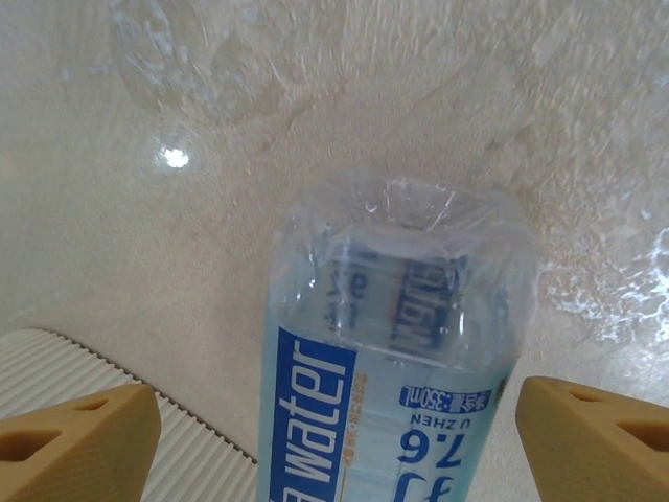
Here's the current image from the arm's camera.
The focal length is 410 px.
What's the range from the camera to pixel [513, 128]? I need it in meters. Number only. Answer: 0.105
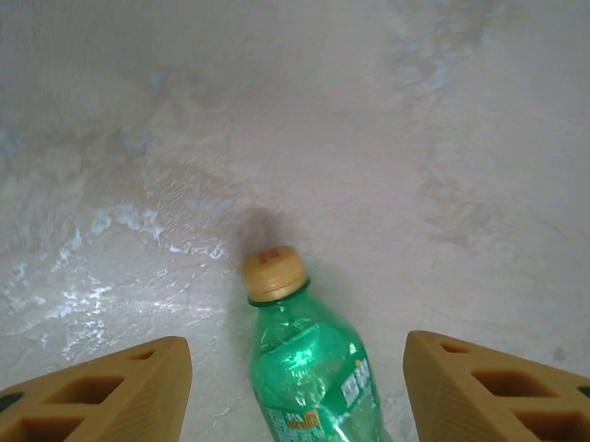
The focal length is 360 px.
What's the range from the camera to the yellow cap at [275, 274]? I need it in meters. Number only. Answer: 0.165
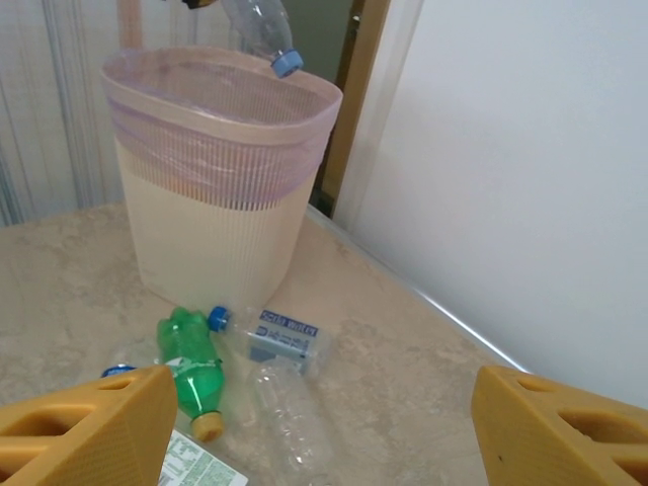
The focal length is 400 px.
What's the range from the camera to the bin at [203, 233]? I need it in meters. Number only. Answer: 0.469
